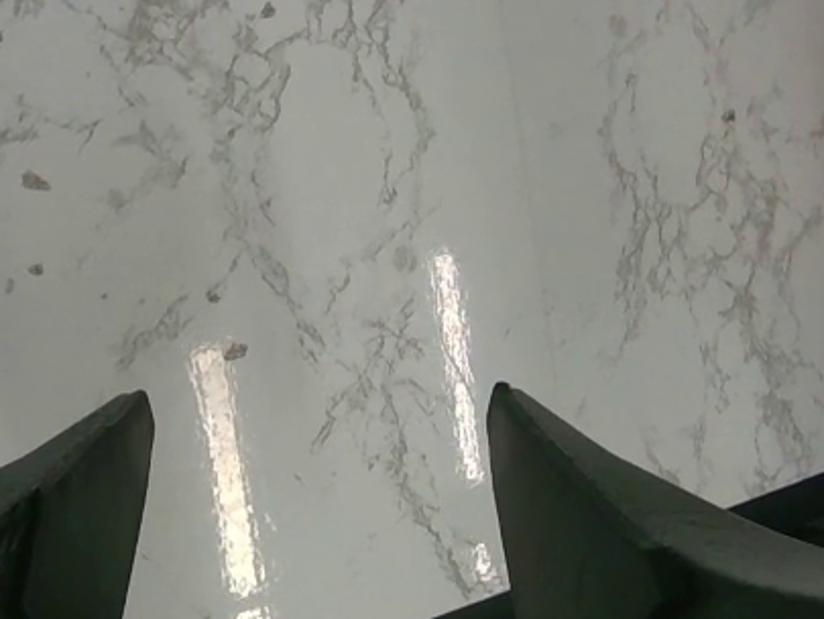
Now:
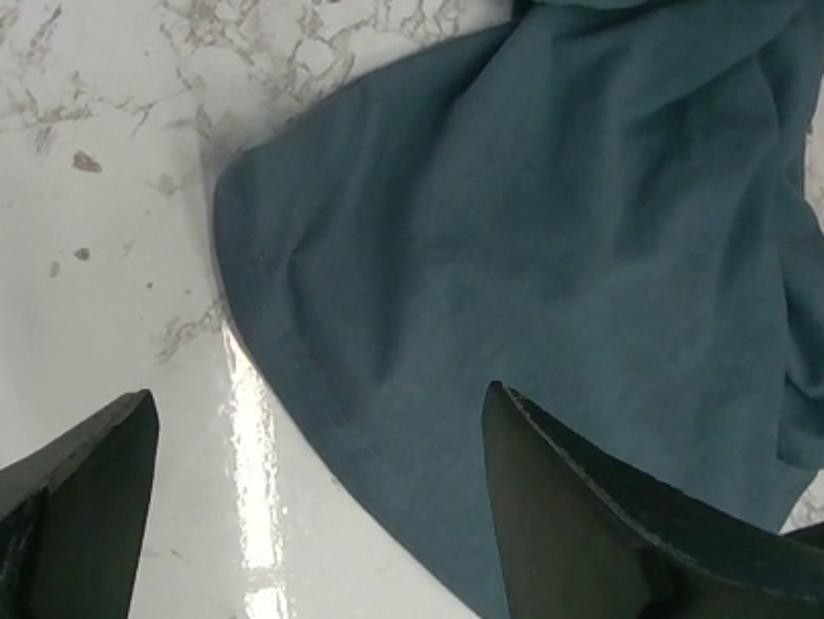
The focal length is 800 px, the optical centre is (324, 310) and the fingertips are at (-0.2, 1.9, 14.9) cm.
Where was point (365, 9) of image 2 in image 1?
[297, 22]
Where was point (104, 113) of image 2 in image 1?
[50, 133]
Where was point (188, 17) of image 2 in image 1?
[126, 38]
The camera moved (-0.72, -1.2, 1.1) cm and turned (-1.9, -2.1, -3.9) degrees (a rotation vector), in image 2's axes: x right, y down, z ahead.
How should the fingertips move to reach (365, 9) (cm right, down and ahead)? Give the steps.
In image 1: (297, 22)
Lens distortion: small
Corrected for the turn = (297, 22) rotated by (1.9, 2.1, 3.9) degrees = (347, -8)
Shift in x = 347 - 365 = -18 px
Pixels from centre = 347 - 324 = 23 px
Depth = (focal length * move right - pixels from centre * move ahead) / shift = (800 * (-0.72) - 23 * 1.1) / (-18) = (-576 - 25.3) / (-18) = -601.3 / (-18) = 33.4 cm
Right of the camera = (x - centre x) * depth / focal length = (365 - 324) * 33.4 / 800 = 1.7 cm
Down from the camera = (y - centre y) * depth / focal length = (9 - 310) * 33.4 / 800 = -12.6 cm
Offset = (right, down, depth) - fingertips = (1.7, -12.6, 33.4) - (-0.2, 1.9, 14.9) = (1.9, -14.5, 18.5) cm
Between the fingers? no
